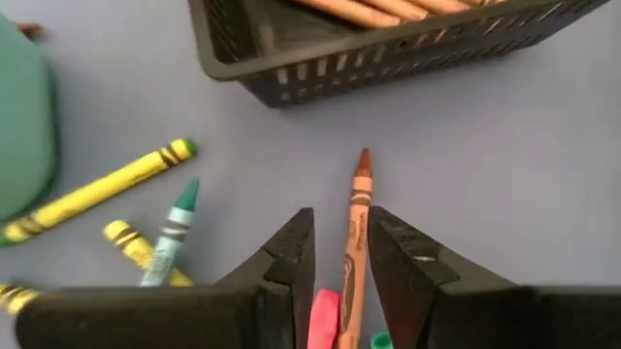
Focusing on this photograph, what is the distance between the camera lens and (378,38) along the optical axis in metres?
0.094

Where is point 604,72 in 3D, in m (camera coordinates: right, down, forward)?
(0.139, -0.048, 0.148)

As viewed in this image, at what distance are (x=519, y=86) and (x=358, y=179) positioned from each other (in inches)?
3.58

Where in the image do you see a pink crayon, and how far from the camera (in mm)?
[322, 315], 115 mm

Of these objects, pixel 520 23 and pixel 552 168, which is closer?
pixel 520 23

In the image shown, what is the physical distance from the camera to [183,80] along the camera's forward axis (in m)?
0.150

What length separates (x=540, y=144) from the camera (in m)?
0.139

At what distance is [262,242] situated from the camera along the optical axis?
130mm

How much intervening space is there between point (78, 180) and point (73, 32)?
8.0cm

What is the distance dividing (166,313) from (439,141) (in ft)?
0.433

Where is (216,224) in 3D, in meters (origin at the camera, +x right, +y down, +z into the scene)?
(-0.038, 0.021, 0.132)

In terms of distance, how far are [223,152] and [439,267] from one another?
0.103 meters

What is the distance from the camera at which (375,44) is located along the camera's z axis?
9.5 centimetres

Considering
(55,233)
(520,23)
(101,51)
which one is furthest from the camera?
(101,51)

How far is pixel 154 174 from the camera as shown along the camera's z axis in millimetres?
138

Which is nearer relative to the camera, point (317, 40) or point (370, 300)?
point (370, 300)

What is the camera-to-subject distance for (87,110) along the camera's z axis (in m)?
0.147

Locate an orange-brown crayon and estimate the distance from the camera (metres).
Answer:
(358, 198), 0.128 metres

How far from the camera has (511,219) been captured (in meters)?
0.131
